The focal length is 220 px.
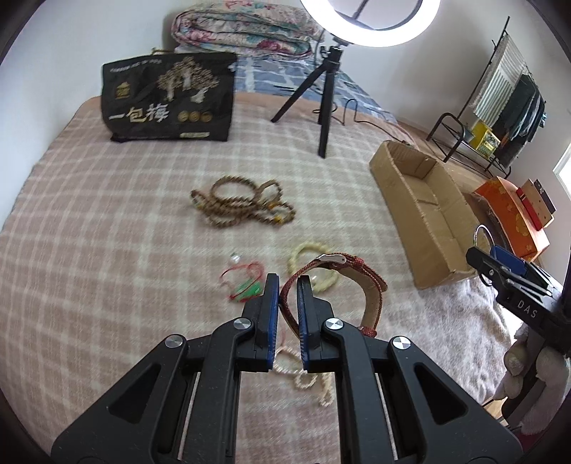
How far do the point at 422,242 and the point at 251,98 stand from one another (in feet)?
1.52

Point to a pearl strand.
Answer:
(307, 382)

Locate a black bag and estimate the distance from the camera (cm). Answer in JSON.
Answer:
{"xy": [168, 100], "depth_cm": 26.4}

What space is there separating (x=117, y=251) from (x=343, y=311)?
0.835 feet

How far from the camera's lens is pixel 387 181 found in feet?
1.05

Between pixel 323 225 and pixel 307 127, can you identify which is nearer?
pixel 323 225

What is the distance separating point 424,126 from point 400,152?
2.00 metres

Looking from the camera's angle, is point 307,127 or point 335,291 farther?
point 307,127

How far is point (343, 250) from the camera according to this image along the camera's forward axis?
0.851ft

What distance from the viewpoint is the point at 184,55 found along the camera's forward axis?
8.44 inches

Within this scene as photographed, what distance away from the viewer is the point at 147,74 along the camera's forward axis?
221 millimetres

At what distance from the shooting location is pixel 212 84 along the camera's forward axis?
0.26m

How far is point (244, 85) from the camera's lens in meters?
0.55

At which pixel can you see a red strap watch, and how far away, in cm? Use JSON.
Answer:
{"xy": [357, 275], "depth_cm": 12.6}

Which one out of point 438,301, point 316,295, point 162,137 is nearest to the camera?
point 316,295

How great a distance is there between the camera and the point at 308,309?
0.09m

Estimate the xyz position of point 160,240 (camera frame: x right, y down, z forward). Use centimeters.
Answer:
(-13.7, 1.7, 21.1)

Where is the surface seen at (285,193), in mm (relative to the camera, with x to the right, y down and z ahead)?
(-1, -42, 294)

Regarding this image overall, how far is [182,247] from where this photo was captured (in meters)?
0.21

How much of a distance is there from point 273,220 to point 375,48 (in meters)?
1.75
